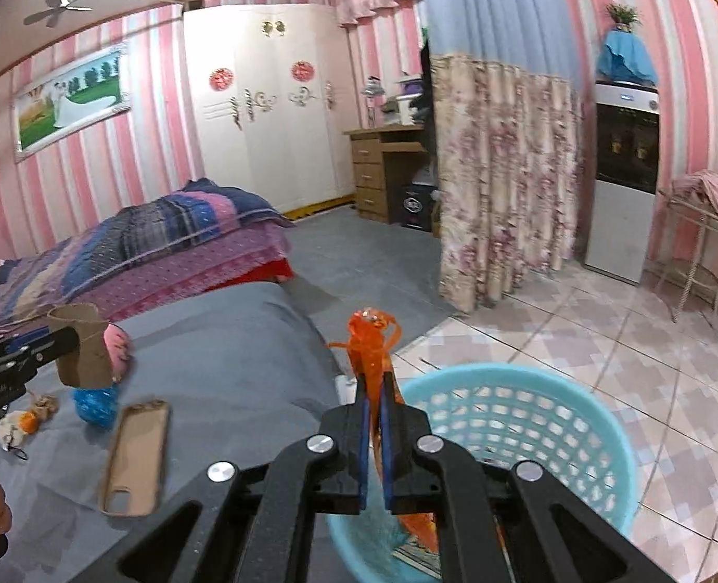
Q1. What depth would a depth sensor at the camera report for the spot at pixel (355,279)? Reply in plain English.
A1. Measured from the camera, the spot at pixel (355,279) is 1647mm away.

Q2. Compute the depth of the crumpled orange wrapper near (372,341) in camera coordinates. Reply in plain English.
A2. As far as I can tell, the crumpled orange wrapper near (372,341) is 113mm from the camera.

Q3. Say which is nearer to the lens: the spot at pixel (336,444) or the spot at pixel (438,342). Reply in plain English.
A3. The nearer to the camera, of the spot at pixel (336,444) and the spot at pixel (438,342), is the spot at pixel (336,444).

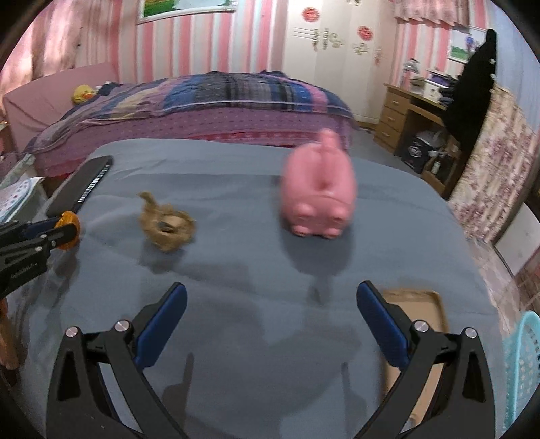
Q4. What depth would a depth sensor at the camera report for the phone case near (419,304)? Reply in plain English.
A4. Measured from the camera, the phone case near (419,304) is 143mm away.

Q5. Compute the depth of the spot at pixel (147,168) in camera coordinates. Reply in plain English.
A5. As far as I can tell, the spot at pixel (147,168) is 271mm from the camera.

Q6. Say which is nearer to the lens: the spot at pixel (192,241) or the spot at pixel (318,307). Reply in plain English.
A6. The nearer to the camera, of the spot at pixel (192,241) and the spot at pixel (318,307), is the spot at pixel (318,307).

